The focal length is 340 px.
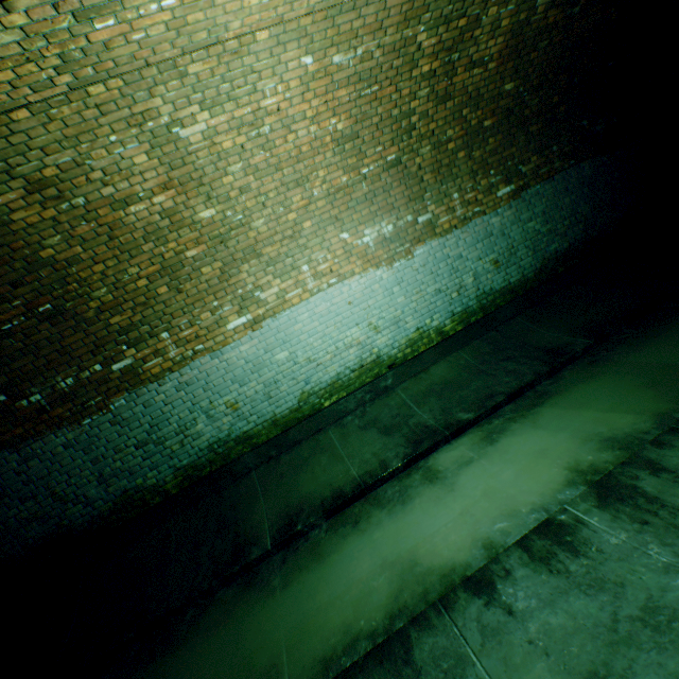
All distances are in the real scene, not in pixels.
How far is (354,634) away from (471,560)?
1.09 m

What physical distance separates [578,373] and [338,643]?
409cm

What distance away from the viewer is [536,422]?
13.0 ft

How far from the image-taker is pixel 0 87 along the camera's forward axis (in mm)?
2402

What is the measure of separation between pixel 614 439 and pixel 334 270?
3919 millimetres

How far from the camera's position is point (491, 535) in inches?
114

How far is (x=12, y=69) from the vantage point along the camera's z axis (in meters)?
2.32

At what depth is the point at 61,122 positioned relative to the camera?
2.99 metres

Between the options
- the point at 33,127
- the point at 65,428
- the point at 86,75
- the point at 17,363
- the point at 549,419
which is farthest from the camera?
the point at 65,428

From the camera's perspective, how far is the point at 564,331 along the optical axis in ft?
17.4

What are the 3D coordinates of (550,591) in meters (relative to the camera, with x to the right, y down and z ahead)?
(1.35, 1.62, 2.18)

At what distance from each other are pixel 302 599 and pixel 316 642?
45 cm

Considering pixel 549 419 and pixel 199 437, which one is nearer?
pixel 549 419

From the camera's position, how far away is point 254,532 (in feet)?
13.8

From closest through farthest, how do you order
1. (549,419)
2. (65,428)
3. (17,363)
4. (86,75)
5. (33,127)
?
1. (86,75)
2. (33,127)
3. (549,419)
4. (17,363)
5. (65,428)

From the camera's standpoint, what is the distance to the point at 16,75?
238cm

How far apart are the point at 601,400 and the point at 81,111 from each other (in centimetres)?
592

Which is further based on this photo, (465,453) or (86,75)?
(465,453)

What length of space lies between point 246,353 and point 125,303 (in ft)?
5.51

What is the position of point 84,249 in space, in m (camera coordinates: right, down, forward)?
(-2.98, -1.05, 3.96)

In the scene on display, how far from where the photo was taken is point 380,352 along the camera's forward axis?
5578 mm

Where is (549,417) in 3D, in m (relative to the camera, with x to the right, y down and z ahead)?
(2.43, 0.90, 3.93)

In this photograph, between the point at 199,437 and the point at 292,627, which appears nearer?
the point at 292,627
